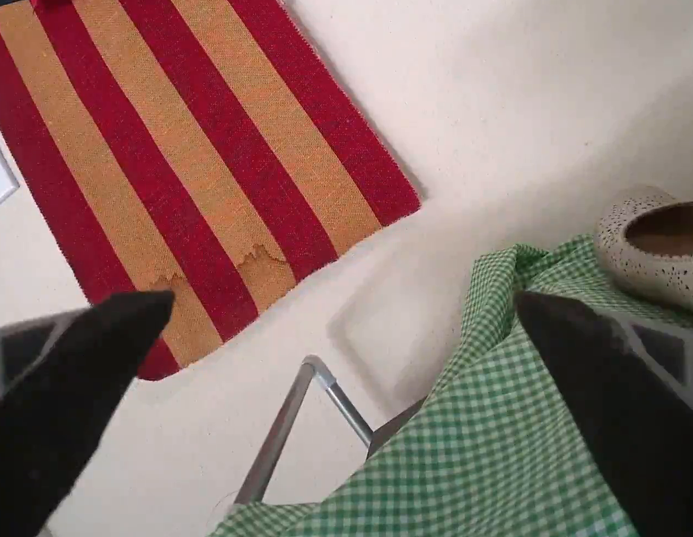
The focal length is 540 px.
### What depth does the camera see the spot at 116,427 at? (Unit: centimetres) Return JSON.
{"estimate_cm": 57.8}

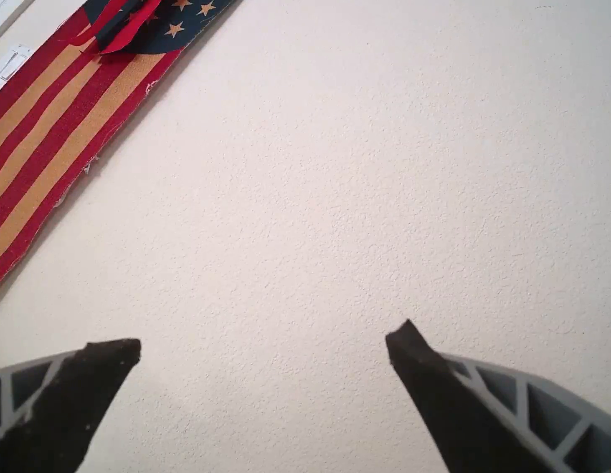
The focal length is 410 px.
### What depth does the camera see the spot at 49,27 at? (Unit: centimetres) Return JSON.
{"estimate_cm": 76.3}

